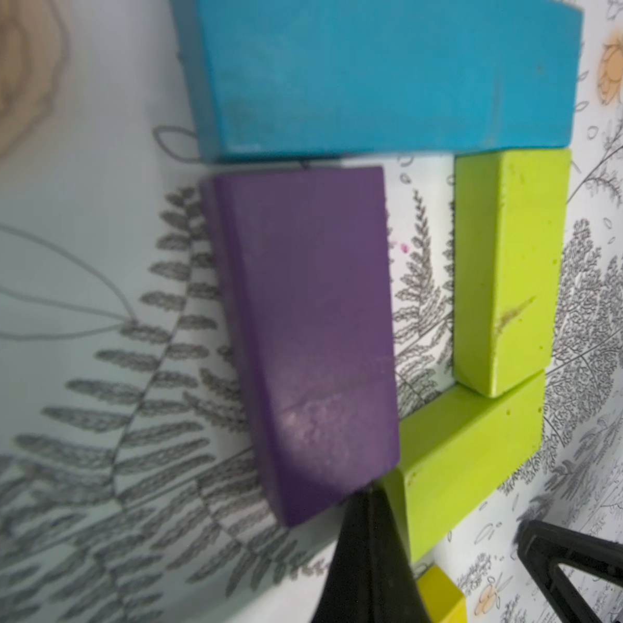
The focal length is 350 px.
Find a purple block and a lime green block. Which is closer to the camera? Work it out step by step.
Purple block: pixel (297, 226), depth ≈ 5.4 cm
Lime green block: pixel (511, 187), depth ≈ 8.1 cm
Depths: 5.4 < 8.1
Closer: purple block
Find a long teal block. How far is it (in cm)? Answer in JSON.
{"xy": [314, 79], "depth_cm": 5.1}
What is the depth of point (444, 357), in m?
0.10
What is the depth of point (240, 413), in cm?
7.1
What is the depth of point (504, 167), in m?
0.08
